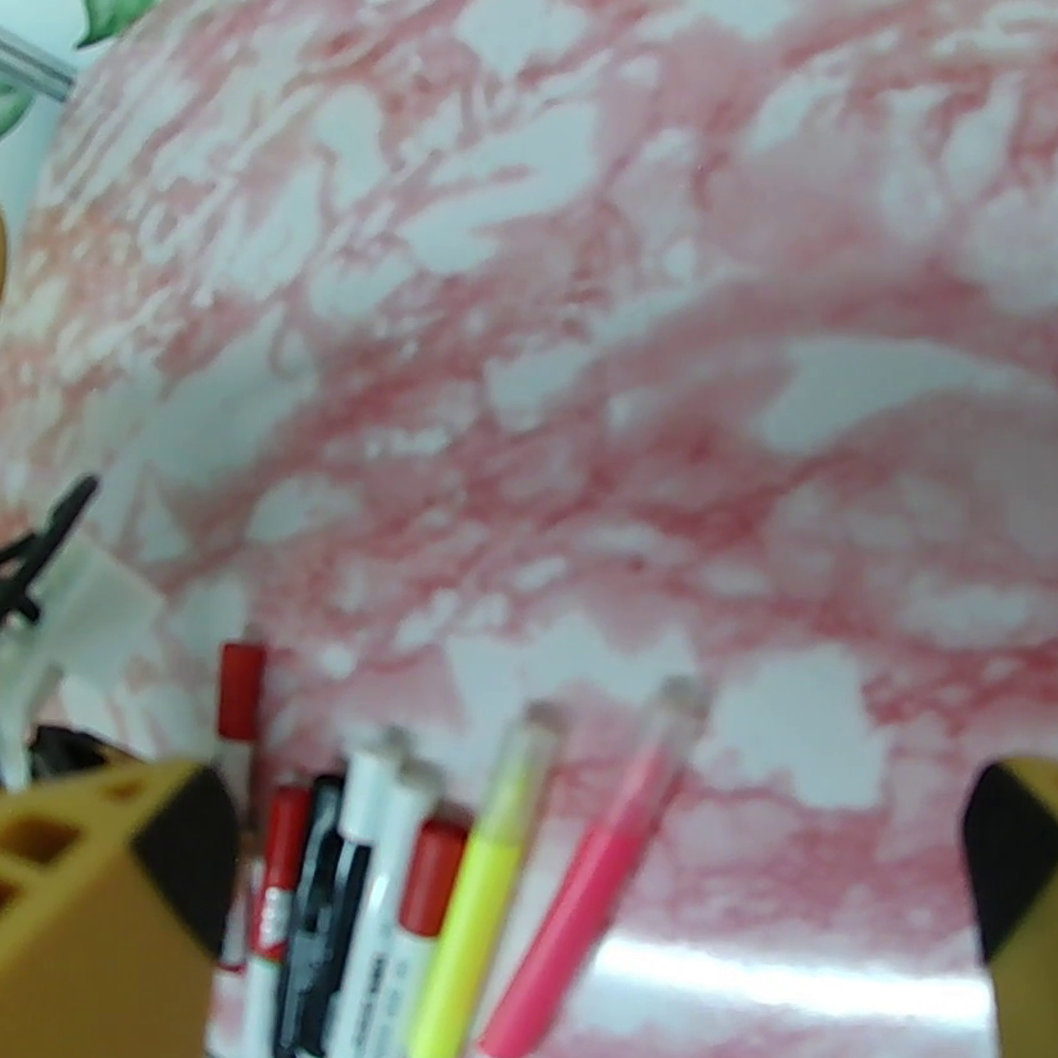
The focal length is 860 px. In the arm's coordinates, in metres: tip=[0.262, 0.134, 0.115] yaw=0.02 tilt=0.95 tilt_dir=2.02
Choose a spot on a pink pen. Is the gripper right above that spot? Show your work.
Pink pen: at (608, 852)
Spot straight below the gripper: (865, 764)
Offset right in the image ≈ -0.064 m
Offset up in the image ≈ -0.022 m
Image right, in the arm's axes = (cos(yaw), sin(yaw)) = (cos(0.02), sin(0.02)) = (1.000, 0.020)
Image up, in the arm's axes = (-sin(yaw), cos(yaw)) = (-0.020, 1.000)
Move = offset right × image right + offset up × image up = -0.064 × (1.000, 0.020) + (-0.022) × (-0.020, 1.000) = (-0.064, -0.023) m
New position = tip + move = (0.262, 0.134) + (-0.064, -0.023) = (0.198, 0.111) m
Distance to move = √((-0.064)² + (-0.023)²) = 0.068 m
Lined up (within 0.02 m)? 0.068 ≥ 0.02, so no
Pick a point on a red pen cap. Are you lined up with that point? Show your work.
Red pen cap: at (443, 839)
Spot straight below the gripper: (865, 764)
Offset right in the image ≈ -0.120 m
Offset up in the image ≈ -0.024 m
Image right, in the arm's axes = (cos(yaw), sin(yaw)) = (cos(0.02), sin(0.02)) = (1.000, 0.020)
Image up, in the arm's axes = (-sin(yaw), cos(yaw)) = (-0.020, 1.000)
Move = offset right × image right + offset up × image up = -0.120 × (1.000, 0.020) + (-0.024) × (-0.020, 1.000) = (-0.120, -0.026) m
New position = tip + move = (0.262, 0.134) + (-0.120, -0.026) = (0.142, 0.108) m
Distance to move = √((-0.120)² + (-0.026)²) = 0.123 m
Lined up (within 0.02 m)? 0.123 ≥ 0.02, so no
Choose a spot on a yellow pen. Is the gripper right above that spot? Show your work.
Yellow pen: at (494, 852)
Spot straight below the gripper: (865, 764)
Offset right in the image ≈ -0.103 m
Offset up in the image ≈ -0.025 m
Image right, in the arm's axes = (cos(yaw), sin(yaw)) = (cos(0.02), sin(0.02)) = (1.000, 0.020)
Image up, in the arm's axes = (-sin(yaw), cos(yaw)) = (-0.020, 1.000)
Move = offset right × image right + offset up × image up = -0.103 × (1.000, 0.020) + (-0.025) × (-0.020, 1.000) = (-0.102, -0.027) m
New position = tip + move = (0.262, 0.134) + (-0.102, -0.027) = (0.160, 0.107) m
Distance to move = √((-0.102)² + (-0.027)²) = 0.106 m
Lined up (within 0.02 m)? 0.106 ≥ 0.02, so no
